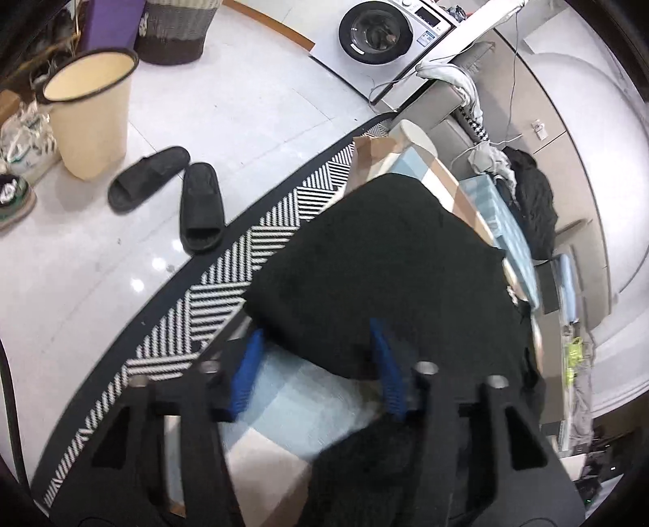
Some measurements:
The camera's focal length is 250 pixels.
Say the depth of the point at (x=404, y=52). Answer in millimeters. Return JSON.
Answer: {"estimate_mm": 1274}
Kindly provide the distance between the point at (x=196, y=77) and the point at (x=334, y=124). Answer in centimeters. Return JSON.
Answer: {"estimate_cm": 82.8}
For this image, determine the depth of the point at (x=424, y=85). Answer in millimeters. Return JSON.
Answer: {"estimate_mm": 1318}
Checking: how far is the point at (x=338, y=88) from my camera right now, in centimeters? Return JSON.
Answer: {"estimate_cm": 158.3}
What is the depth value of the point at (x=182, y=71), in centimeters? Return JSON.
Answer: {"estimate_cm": 87.5}
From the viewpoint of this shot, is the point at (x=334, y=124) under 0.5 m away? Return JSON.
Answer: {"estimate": false}
